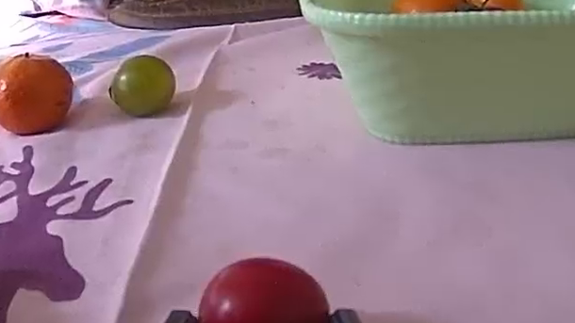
- viewer distance to the light green basket located at 544,73: 229 mm.
- the green tomato located at 140,90 real width: 27 mm.
- the green tomato located at 140,90 depth (from camera): 300 mm.
